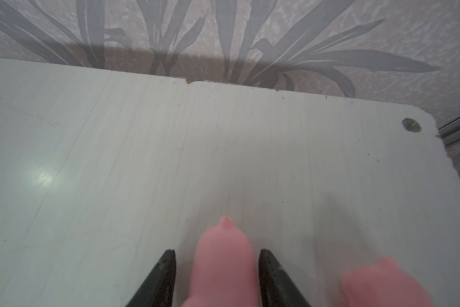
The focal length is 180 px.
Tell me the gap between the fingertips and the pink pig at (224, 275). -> roughly 1.8 centimetres
